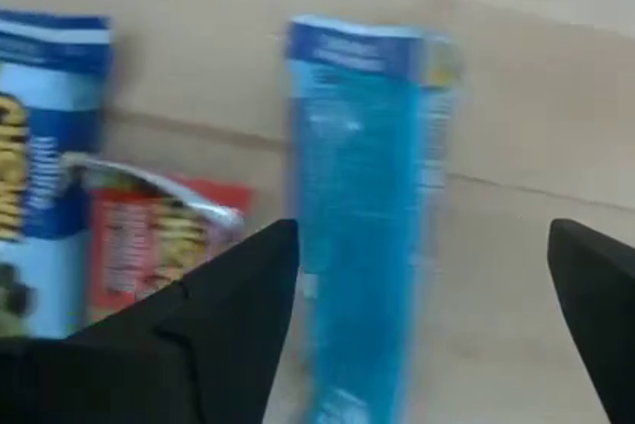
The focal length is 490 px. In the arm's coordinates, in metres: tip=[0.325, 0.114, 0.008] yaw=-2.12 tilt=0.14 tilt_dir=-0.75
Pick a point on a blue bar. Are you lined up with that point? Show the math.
Blue bar: pixel (359, 196)
Going straight down, the gripper lands at: (416, 202)
Error right in the picture ~ -0.015 m
Error up in the picture ~ 0.007 m
Picture right, in the arm's axes = (cos(yaw), sin(yaw)) = (cos(-2.12), sin(-2.12)) = (-0.522, -0.853)
Picture up, in the arm's axes = (-sin(yaw), cos(yaw)) = (0.853, -0.522)
Move = error right * picture right + error up * picture up = -0.015 * (-0.522, -0.853) + 0.007 * (0.853, -0.522) = (0.014, 0.009) m
New position = tip + move = (0.325, 0.114) + (0.014, 0.009) = (0.339, 0.123) m
Length of the move = sqrt(0.014**2 + 0.009**2) = 0.017 m
Lined up (within 0.02 m)? 0.017 < 0.02, so yes
